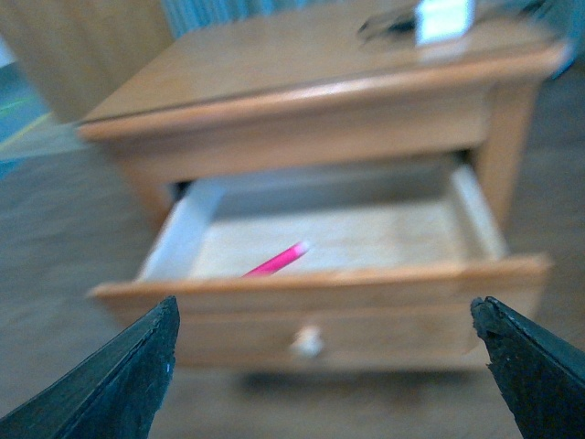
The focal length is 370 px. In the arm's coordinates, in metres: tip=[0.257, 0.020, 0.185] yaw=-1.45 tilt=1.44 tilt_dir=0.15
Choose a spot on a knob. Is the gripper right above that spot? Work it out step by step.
Knob: pixel (308, 341)
Spot straight below the gripper: below the image
Offset right in the image ≈ -0.042 m
Offset up in the image ≈ 0.126 m
Image right, in the arm's axes = (cos(yaw), sin(yaw)) = (cos(-1.45), sin(-1.45)) = (0.121, -0.993)
Image up, in the arm's axes = (-sin(yaw), cos(yaw)) = (0.993, 0.121)
Move = offset right × image right + offset up × image up = -0.042 × (0.121, -0.993) + 0.126 × (0.993, 0.121) = (0.120, 0.057) m
New position = tip + move = (0.257, 0.020) + (0.120, 0.057) = (0.377, 0.077) m
Length of the move = √(0.120² + 0.057²) = 0.133 m
Lined up (within 0.02 m)? 0.133 ≥ 0.02, so no
